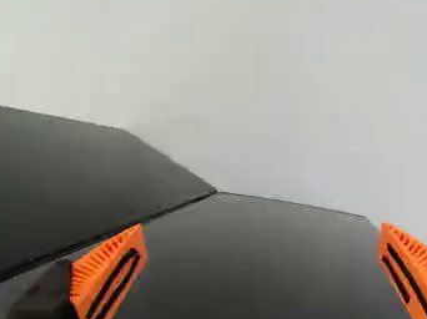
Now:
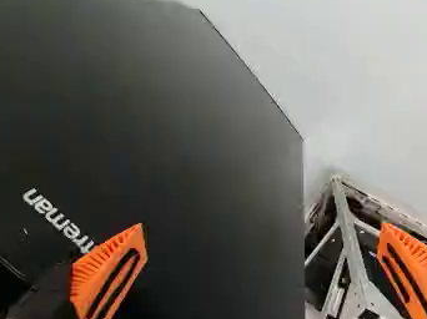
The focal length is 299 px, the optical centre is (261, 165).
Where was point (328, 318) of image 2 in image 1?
out of view
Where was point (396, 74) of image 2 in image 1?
hidden
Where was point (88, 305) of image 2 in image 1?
on the gripper
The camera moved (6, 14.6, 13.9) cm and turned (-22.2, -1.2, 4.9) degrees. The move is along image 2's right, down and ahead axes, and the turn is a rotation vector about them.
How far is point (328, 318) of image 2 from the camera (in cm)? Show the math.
Same point in image 1: out of view, so can't triangulate
Estimated depth: about 51.2 cm
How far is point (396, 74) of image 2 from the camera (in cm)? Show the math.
Same point in image 1: hidden, so can't triangulate
Estimated depth: about 81.0 cm
